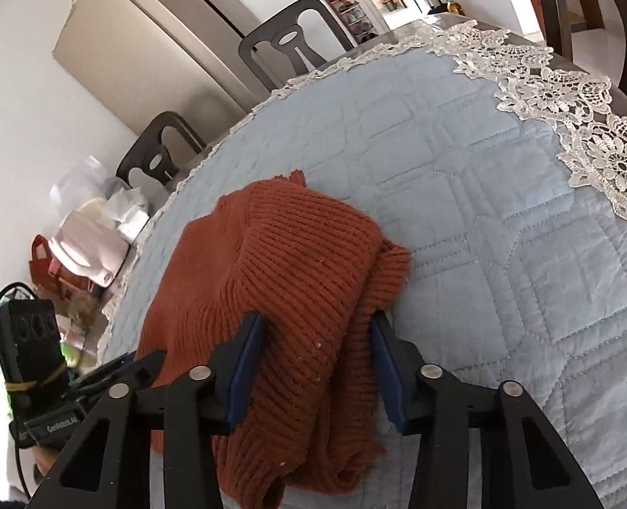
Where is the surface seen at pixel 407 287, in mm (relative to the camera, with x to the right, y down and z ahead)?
(43, 15, 126)

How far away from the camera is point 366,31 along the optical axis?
230.3 cm

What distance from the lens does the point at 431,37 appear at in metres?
0.275

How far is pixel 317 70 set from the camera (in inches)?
18.33

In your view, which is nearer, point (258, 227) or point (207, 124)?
point (258, 227)

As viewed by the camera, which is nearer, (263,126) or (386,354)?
(386,354)

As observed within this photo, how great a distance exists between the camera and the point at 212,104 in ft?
3.408

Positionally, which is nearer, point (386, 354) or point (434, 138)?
point (386, 354)

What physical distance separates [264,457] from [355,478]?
36mm

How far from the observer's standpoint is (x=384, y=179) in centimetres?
17.5

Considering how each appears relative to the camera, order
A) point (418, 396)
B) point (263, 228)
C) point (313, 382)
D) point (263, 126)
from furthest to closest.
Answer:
point (263, 126) > point (263, 228) > point (313, 382) > point (418, 396)

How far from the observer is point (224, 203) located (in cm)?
21.9

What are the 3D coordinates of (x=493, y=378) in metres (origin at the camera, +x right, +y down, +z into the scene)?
(0.065, 0.045, 0.080)

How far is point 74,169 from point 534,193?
3.989ft

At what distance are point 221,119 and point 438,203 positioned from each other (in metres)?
1.203

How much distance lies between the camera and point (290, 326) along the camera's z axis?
106 millimetres

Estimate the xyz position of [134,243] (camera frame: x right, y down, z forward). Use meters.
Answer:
(-0.461, -0.026, 0.625)

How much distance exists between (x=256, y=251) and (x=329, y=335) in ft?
0.193

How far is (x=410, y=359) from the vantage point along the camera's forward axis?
8.3 centimetres

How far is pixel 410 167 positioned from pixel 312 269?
0.329 feet

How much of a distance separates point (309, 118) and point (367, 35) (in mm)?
3036

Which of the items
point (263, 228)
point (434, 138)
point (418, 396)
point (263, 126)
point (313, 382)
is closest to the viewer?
point (418, 396)

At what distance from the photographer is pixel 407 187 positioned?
15.9 centimetres
